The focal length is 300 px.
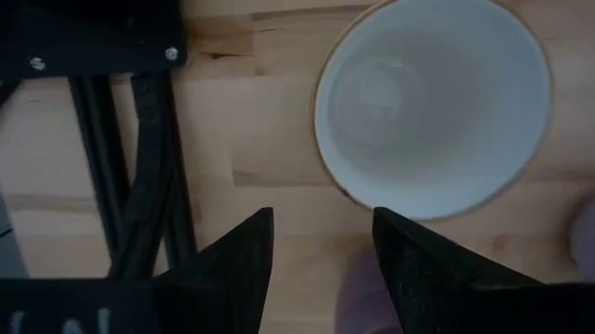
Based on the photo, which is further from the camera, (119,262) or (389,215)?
(119,262)

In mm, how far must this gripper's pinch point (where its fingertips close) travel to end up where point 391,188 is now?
42

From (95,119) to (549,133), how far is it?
14.04 inches

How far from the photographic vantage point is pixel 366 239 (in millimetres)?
268

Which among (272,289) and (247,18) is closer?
(247,18)

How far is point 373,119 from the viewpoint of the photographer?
23.9cm

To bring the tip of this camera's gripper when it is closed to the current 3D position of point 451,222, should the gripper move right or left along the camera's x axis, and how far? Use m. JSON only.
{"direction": "right", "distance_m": 0.120}

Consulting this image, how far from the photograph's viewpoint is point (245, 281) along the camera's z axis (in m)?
0.068

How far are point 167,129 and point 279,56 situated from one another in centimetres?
10.5

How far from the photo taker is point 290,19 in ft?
0.734

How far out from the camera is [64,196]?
0.284 metres

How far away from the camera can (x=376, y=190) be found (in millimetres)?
134

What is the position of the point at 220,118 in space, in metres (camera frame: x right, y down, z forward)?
(-0.065, -0.043, 0.249)

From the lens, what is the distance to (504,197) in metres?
0.247

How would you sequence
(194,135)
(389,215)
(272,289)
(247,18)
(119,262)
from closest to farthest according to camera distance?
(389,215)
(119,262)
(247,18)
(194,135)
(272,289)

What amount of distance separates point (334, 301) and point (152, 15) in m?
0.283

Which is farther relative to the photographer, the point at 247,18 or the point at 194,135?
the point at 194,135

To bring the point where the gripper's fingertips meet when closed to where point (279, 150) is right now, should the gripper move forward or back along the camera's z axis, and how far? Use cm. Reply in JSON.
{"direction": "forward", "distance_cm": 14.3}

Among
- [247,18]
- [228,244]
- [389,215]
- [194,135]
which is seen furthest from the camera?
[194,135]

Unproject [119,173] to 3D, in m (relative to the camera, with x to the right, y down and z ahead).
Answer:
(-0.152, 0.003, 0.253)

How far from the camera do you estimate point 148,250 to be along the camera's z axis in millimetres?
205

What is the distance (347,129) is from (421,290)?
0.594 feet

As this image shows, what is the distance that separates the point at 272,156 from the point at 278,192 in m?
0.033

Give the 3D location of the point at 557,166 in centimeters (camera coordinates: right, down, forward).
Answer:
(20.4, -0.3, 23.6)

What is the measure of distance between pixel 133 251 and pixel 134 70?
0.130 metres

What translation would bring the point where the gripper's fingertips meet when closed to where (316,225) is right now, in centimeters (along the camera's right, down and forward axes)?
(0.5, 3.1, 15.9)

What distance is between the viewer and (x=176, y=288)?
0.037 metres
